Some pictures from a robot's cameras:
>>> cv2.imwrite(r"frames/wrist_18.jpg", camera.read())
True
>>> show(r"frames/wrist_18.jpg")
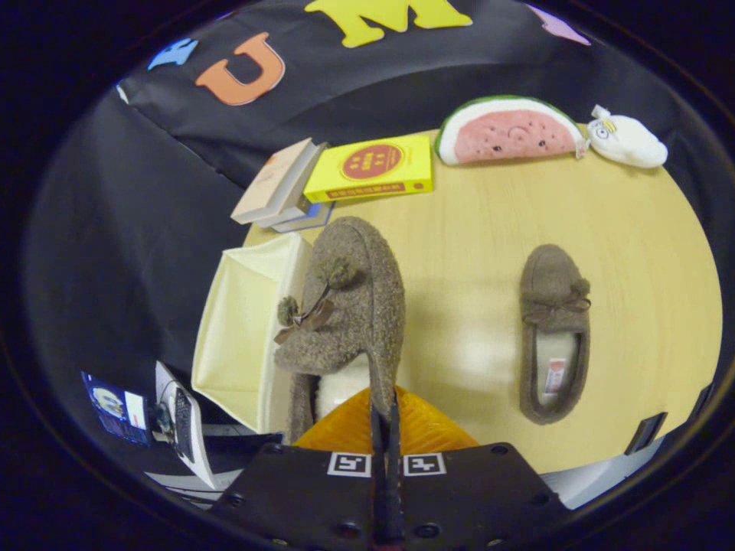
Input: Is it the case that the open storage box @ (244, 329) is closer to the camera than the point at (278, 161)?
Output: Yes.
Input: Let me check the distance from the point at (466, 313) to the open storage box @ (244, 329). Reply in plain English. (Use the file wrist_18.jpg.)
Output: Somewhere around 378 mm.
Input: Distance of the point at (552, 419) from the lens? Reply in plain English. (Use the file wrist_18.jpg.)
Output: Depth: 134 mm.
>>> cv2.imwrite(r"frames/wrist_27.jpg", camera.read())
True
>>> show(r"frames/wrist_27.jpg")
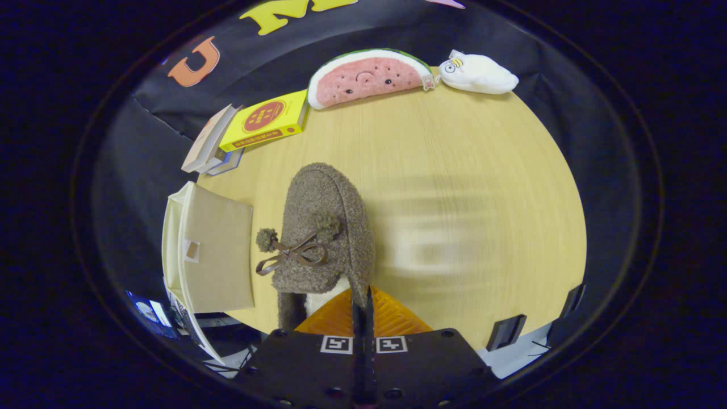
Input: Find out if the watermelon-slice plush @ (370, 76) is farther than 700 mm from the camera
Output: No.
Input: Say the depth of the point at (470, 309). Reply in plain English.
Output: Approximately 197 mm.
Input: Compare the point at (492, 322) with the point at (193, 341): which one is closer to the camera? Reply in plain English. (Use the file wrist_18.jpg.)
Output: The point at (492, 322) is closer to the camera.
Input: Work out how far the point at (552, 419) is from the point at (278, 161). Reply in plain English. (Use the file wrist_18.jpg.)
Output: 797 mm
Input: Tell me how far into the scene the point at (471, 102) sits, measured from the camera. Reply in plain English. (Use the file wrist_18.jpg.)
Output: Somewhere near 318 mm.
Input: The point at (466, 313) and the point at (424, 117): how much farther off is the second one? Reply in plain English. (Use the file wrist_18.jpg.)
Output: 257 mm more distance.
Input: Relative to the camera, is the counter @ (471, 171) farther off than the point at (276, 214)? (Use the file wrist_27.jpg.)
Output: No.
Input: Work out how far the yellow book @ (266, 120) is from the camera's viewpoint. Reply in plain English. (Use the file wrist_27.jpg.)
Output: Approximately 372 mm.
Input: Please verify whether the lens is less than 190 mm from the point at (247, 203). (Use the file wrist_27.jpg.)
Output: No.
